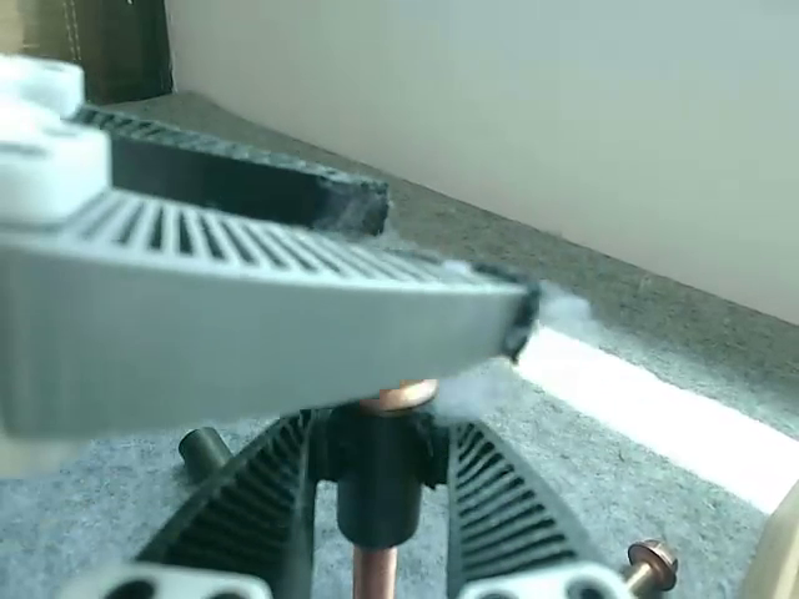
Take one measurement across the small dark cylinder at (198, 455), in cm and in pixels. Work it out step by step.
Real span ≈ 1.8 cm
Edge pixels: (185, 464), (221, 440)
Apparent span = sqrt((221 - 185)^2 + (464 - 440)^2) = 43 px
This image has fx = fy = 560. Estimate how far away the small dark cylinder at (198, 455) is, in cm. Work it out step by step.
Distance = focal length * real span / apparent span = 560 * 1.8 / 43 = 23.4 cm
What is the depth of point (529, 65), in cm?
45.1
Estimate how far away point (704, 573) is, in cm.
23.8
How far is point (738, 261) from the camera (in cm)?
42.1
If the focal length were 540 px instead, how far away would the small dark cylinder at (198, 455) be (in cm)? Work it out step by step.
Distance = focal length * real span / apparent span = 540 * 1.8 / 43 = 22.6 cm
